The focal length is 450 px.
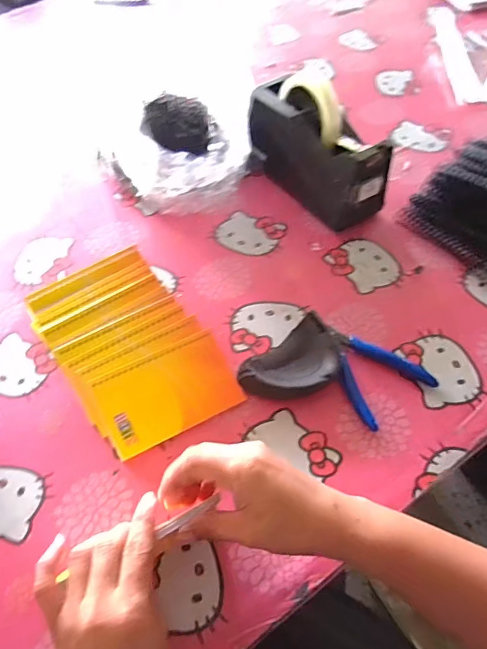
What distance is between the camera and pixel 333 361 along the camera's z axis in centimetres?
44.2

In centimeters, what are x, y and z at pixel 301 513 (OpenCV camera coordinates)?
(3.5, 11.7, 27.0)

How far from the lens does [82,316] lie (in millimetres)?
434

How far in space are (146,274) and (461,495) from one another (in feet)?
3.723

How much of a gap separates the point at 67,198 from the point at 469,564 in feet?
2.036

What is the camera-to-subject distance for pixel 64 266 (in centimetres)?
54.2

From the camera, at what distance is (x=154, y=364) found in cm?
42.1

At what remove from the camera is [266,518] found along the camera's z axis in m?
0.270

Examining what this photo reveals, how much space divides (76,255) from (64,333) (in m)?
0.166

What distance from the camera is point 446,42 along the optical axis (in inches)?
34.66

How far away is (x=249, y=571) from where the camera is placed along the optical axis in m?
0.343

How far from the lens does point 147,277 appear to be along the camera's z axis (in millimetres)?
471

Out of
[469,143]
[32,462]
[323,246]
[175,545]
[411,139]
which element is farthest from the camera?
[411,139]

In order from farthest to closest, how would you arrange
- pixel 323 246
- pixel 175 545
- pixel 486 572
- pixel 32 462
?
pixel 323 246
pixel 32 462
pixel 175 545
pixel 486 572

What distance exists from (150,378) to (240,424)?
9.7cm

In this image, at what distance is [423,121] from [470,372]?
1.483 feet

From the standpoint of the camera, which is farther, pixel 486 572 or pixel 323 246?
pixel 323 246

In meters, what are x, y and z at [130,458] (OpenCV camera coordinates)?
(-0.105, 0.123, 0.391)

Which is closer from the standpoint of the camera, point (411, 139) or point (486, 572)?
point (486, 572)

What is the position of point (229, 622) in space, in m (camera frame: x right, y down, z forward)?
(-0.011, 0.228, 0.319)

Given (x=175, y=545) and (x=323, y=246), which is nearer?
(x=175, y=545)

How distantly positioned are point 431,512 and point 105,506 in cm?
110.5

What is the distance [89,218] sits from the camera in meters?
0.594
